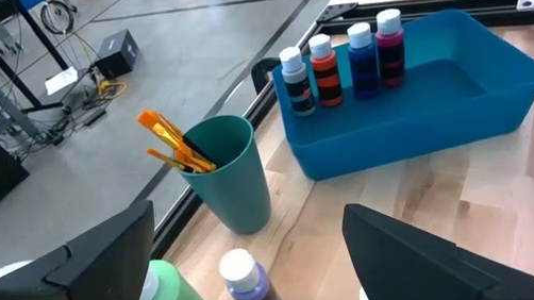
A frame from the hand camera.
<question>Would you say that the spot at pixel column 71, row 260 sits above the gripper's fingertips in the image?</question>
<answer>no</answer>
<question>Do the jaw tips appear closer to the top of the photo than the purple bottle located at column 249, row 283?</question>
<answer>yes</answer>
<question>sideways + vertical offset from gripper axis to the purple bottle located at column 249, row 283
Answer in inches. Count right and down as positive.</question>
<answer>(0.5, 4.8)</answer>
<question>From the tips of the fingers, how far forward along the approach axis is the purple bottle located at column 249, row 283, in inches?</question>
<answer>4.5</answer>
